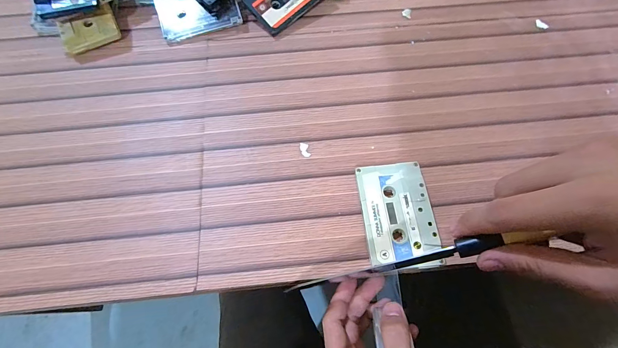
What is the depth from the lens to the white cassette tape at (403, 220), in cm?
29.0
